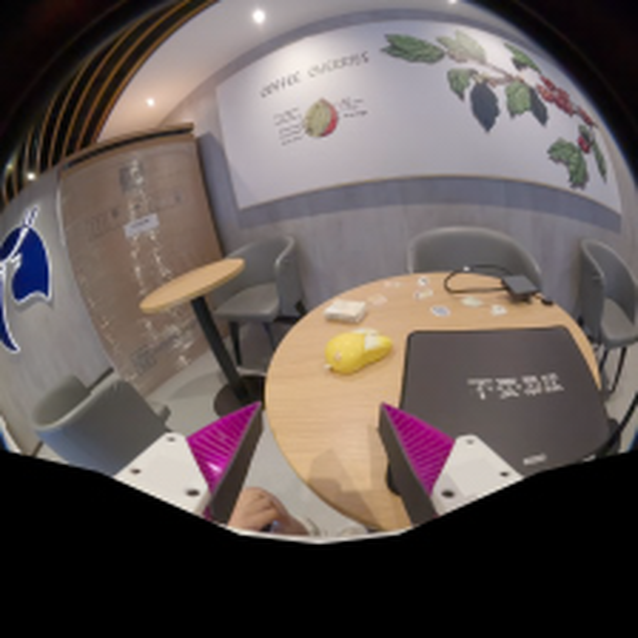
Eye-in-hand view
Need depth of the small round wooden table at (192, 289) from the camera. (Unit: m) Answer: roughly 0.901 metres
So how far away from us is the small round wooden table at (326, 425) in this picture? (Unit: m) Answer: roughly 0.240 metres
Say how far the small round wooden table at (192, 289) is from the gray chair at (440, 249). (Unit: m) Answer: roughly 1.097 metres
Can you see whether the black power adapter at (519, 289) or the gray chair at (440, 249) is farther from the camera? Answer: the gray chair
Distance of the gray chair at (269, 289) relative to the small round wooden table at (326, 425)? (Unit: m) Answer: roughly 1.601 metres
